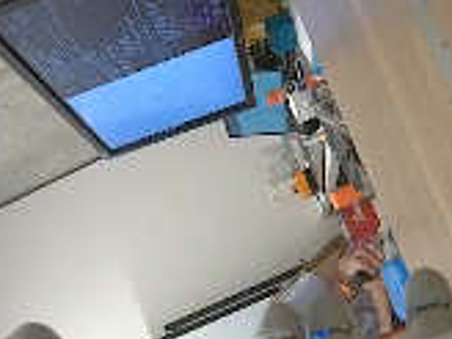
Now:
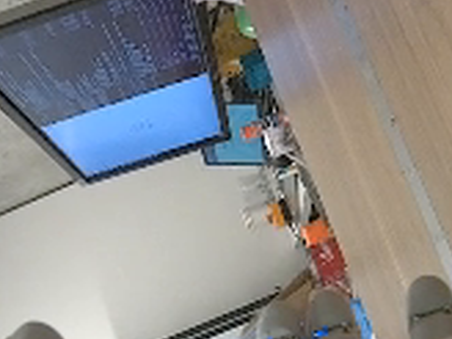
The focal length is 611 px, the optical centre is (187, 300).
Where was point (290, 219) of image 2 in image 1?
[316, 187]
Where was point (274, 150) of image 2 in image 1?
[301, 114]
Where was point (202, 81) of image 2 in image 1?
[226, 46]
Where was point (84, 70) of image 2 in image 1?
[108, 38]
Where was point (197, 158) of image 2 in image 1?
[220, 129]
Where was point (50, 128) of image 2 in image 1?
[75, 99]
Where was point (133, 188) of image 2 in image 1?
[157, 162]
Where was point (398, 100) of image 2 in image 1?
[450, 21]
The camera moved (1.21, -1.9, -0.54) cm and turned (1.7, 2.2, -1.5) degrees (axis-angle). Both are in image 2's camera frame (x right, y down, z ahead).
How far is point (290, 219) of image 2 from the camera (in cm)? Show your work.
Match in image 1: (316, 187)
Lens distortion: small, but non-square pixels can throw off triangulation
Depth by eye ≈ 211.6 cm
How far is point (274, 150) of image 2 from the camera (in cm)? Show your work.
Match in image 1: (301, 114)
Lens distortion: small, but non-square pixels can throw off triangulation
Depth by eye ≈ 137.5 cm
